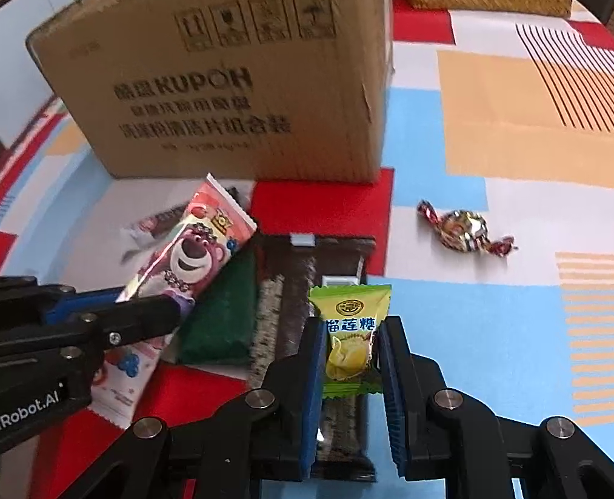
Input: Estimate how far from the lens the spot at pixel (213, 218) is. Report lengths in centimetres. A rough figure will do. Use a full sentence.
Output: The depth of the spot at pixel (213, 218) is 17cm.
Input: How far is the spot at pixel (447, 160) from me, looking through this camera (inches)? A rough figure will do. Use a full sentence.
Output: The estimated depth of the spot at pixel (447, 160) from the camera is 9in.
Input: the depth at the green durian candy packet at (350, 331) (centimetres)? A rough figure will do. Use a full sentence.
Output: The green durian candy packet at (350, 331) is at a depth of 12cm.
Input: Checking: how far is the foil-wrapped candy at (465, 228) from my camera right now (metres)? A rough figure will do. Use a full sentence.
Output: Along the camera's viewing axis, the foil-wrapped candy at (465, 228) is 0.19m out.
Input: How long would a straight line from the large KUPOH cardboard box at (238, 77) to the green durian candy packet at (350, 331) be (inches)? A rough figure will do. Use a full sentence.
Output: As the crow flies, the large KUPOH cardboard box at (238, 77) to the green durian candy packet at (350, 331) is 6in.
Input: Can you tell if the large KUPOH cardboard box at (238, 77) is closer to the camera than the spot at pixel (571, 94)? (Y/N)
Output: Y
